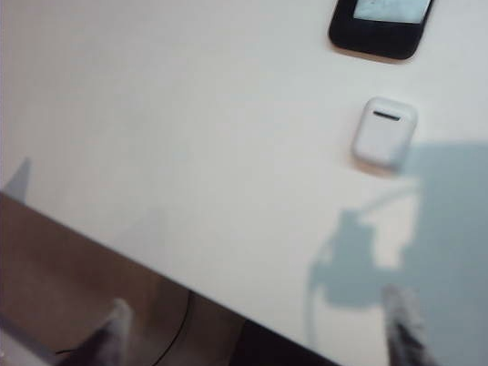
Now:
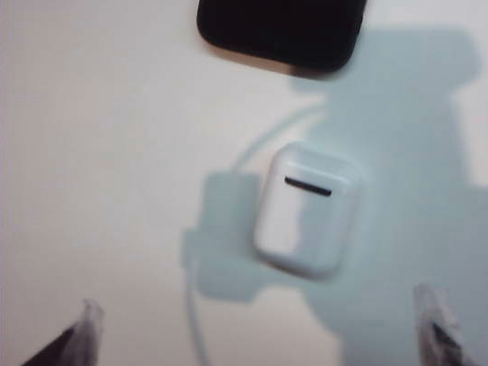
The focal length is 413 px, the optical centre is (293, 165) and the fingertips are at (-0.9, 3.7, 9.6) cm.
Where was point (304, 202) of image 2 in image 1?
[384, 123]
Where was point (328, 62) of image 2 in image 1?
[401, 55]
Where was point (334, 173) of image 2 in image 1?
[402, 110]
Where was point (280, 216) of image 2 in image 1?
[369, 131]
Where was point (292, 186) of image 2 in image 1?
[377, 115]
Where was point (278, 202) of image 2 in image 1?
[368, 124]
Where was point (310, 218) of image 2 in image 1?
[387, 132]
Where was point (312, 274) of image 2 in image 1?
[385, 167]
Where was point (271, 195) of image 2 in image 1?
[365, 120]
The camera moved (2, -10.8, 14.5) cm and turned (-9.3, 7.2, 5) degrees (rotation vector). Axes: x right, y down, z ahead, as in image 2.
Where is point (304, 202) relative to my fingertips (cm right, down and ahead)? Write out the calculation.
Match in image 1: (384, 123)
Lens distortion: small
Without the rotation = (384, 123) rotated by (9.3, -7.2, -5) degrees = (326, 49)
Disparity in y = 49 − 202 = -153 px
Pixels from centre = 49 − 165 = -116 px
Depth = (focal length × move down − pixels from centre × move ahead) / disparity = (413 × (-10.8) − (-116) × 14.5) / (-153) = (-4460.4 − (-1682)) / (-153) = -2778.4 / (-153) = 18.2 cm
Right of the camera = (x − centre x) × depth / focal length = (304 − 293) × 18.2 / 413 = 0.5 cm
Down from the camera = (y − centre y) × depth / focal length = (202 − 165) × 18.2 / 413 = 1.6 cm
From the fingertips = (right, down, depth) − fingertips = (0.5, 1.6, 18.2) − (-0.9, 3.7, 9.6) = (1.4, -2.1, 8.6) cm
Between the fingers? no
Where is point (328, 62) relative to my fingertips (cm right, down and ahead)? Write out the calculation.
Match in image 1: (401, 55)
Lens distortion: small
Without the rotation = (401, 55) rotated by (9.3, -7.2, -5) degrees = (339, -24)
Disparity in y = -24 − 62 = -86 px
Pixels from centre = -24 − 165 = -189 px
Depth = (focal length × move down − pixels from centre × move ahead) / disparity = (413 × (-10.8) − (-189) × 14.5) / (-86) = (-4460.4 − (-2740.5)) / (-86) = -1719.9 / (-86) = 20.0 cm
Right of the camera = (x − centre x) × depth / focal length = (328 − 293) × 20.0 / 413 = 1.7 cm
Down from the camera = (y − centre y) × depth / focal length = (62 − 165) × 20.0 / 413 = -5.0 cm
From the fingertips = (right, down, depth) − fingertips = (1.7, -5.0, 20.0) − (-0.9, 3.7, 9.6) = (2.6, -8.7, 10.4) cm
Between the fingers? no
